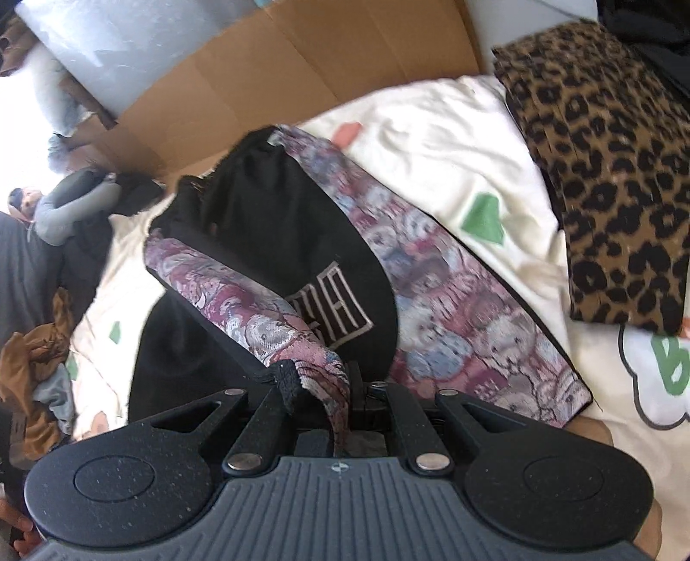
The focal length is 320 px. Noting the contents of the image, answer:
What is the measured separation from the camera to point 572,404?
136mm

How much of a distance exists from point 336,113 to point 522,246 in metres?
0.34

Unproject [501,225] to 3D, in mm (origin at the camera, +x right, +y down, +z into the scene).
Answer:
(118, -50, 211)

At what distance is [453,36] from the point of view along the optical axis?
0.942ft

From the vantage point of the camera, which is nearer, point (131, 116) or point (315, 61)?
point (315, 61)

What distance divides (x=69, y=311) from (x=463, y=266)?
750 millimetres

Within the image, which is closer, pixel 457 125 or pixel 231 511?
pixel 231 511

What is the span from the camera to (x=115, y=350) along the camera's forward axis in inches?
16.55

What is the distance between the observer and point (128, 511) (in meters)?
0.04

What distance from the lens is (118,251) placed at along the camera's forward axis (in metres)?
0.54

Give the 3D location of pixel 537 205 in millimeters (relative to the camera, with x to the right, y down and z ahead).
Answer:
(152, -68, 209)

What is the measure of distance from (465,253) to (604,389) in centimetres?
13.6

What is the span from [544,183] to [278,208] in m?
0.27

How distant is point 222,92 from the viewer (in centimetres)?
46.0

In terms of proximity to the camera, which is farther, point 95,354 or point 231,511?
point 95,354

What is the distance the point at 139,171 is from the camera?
0.70 metres

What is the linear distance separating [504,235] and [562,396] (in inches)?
4.69

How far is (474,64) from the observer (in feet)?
1.04

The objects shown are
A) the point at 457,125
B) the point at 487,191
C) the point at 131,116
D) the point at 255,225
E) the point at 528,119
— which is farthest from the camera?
the point at 131,116

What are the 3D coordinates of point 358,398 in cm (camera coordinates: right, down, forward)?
(0.6, 3.3, 9.8)

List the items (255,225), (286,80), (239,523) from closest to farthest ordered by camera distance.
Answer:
(239,523) → (255,225) → (286,80)

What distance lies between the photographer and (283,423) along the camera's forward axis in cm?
7.3

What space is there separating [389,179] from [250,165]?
21.5cm
